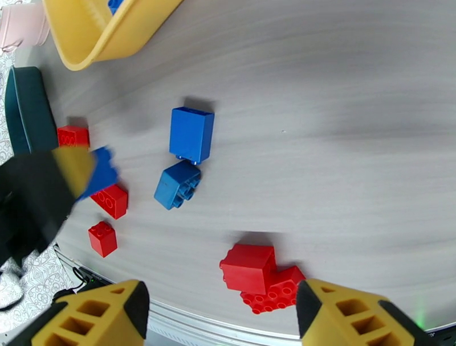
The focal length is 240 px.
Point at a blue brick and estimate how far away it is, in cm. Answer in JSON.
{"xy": [192, 125], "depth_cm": 17.8}
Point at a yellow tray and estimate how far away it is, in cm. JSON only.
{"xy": [89, 35], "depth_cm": 18.0}
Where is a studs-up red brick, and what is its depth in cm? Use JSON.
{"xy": [102, 234], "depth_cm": 30.0}
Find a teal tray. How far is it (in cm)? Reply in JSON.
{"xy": [32, 130], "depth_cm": 26.9}
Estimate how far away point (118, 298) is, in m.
0.07
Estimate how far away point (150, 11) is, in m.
0.14
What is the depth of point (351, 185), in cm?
15.3
